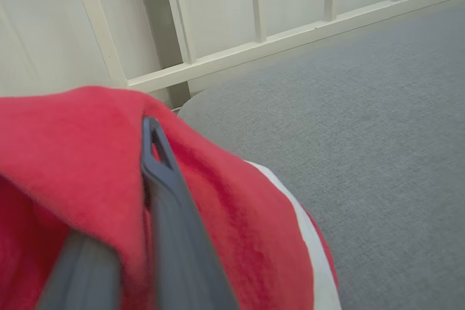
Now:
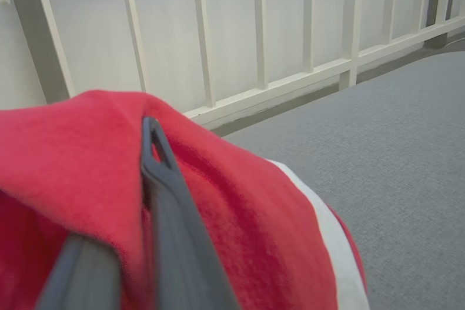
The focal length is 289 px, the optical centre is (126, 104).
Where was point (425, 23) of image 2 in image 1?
out of view
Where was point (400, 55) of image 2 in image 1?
out of view
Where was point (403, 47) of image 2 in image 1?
out of view
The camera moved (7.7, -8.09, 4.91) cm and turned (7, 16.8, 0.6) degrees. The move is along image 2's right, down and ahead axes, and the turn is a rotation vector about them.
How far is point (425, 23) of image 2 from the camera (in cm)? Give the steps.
In image 1: out of view, so can't triangulate
Estimated depth: about 116.8 cm
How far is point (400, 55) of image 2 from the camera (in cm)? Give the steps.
In image 1: out of view, so can't triangulate
Estimated depth: about 107.2 cm
